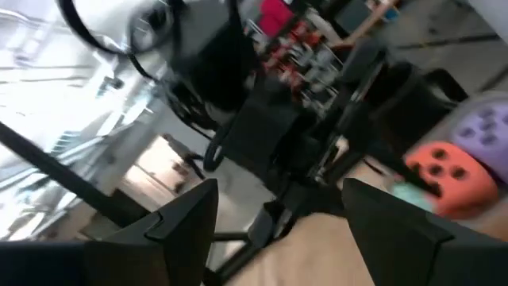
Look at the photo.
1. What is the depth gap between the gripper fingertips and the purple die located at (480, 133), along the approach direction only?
0.203 m.
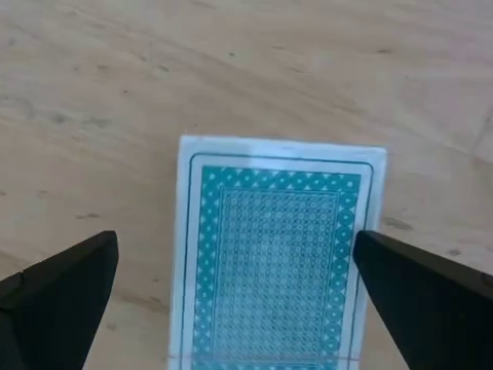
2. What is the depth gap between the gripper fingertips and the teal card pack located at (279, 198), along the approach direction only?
0.010 m.
